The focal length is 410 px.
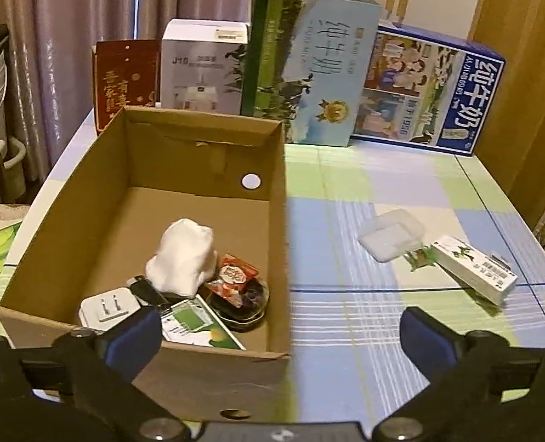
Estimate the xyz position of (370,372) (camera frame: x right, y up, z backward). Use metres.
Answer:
(0.101, -0.158, -0.396)

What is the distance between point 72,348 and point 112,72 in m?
0.611

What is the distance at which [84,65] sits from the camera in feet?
4.831

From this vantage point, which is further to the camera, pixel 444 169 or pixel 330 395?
pixel 444 169

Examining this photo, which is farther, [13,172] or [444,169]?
[13,172]

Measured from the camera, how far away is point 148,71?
615 mm

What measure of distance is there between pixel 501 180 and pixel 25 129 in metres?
1.813

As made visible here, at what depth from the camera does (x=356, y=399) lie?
370mm

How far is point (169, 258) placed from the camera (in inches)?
16.58

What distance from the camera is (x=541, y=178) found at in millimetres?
1005

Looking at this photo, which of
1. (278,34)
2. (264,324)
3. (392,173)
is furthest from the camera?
(392,173)

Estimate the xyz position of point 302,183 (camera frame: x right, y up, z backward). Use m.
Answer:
(0.048, 0.059, -0.638)

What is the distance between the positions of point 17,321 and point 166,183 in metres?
0.352

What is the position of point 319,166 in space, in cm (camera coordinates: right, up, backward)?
(8.0, 9.3, -68.3)

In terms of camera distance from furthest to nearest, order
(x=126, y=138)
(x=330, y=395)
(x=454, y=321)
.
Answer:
(x=126, y=138) → (x=454, y=321) → (x=330, y=395)

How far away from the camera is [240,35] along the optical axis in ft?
1.982

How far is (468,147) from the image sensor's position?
2.545 feet

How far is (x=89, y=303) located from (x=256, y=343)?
0.572 feet

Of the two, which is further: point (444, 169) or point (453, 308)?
point (444, 169)

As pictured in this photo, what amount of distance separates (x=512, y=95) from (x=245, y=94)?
644 millimetres

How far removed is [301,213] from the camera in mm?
583

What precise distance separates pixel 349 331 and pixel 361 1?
484 millimetres

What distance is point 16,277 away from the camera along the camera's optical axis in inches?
10.41
